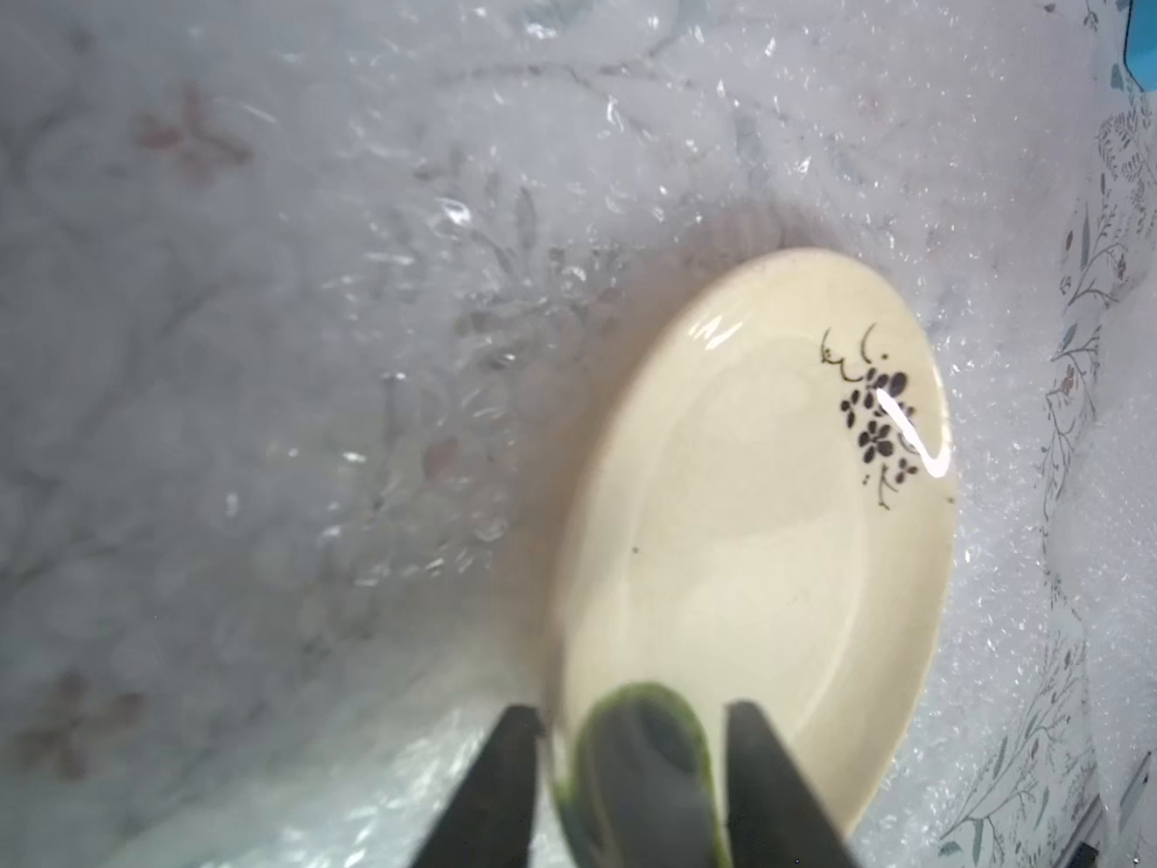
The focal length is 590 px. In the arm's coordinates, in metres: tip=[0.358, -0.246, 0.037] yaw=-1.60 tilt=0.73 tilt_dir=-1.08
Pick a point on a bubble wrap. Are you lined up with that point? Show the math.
Bubble wrap: pixel (304, 167)
Going straight down, the gripper lands at: (600, 679)
Offset right in the image: about -0.040 m
Offset up in the image: about 0.083 m
Image right, in the arm's axes = (cos(yaw), sin(yaw)) = (cos(-1.60), sin(-1.60)) = (-0.029, -1.000)
Image up, in the arm's axes = (-sin(yaw), cos(yaw)) = (1.000, -0.029)
Move = offset right * image right + offset up * image up = -0.040 * (-0.029, -1.000) + 0.083 * (1.000, -0.029) = (0.084, 0.038) m
New position = tip + move = (0.358, -0.246) + (0.084, 0.038) = (0.442, -0.208) m
Distance to move = sqrt(0.084^2 + 0.038^2) = 0.092 m
Lined up (within 0.02 m)? 0.092 >= 0.02, so no
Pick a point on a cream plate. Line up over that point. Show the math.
Cream plate: pixel (759, 535)
Going straight down, the gripper lands at: (600, 679)
Offset right in the image: about 0.053 m
Offset up in the image: about 0.013 m
Image right, in the arm's axes = (cos(yaw), sin(yaw)) = (cos(-1.60), sin(-1.60)) = (-0.029, -1.000)
Image up, in the arm's axes = (-sin(yaw), cos(yaw)) = (1.000, -0.029)
Move = offset right * image right + offset up * image up = 0.053 * (-0.029, -1.000) + 0.013 * (1.000, -0.029) = (0.011, -0.053) m
New position = tip + move = (0.358, -0.246) + (0.011, -0.053) = (0.369, -0.299) m
Distance to move = sqrt(0.011^2 + (-0.053)^2) = 0.054 m
Lined up before the move (within 0.02 m)? 0.054 >= 0.02, so no
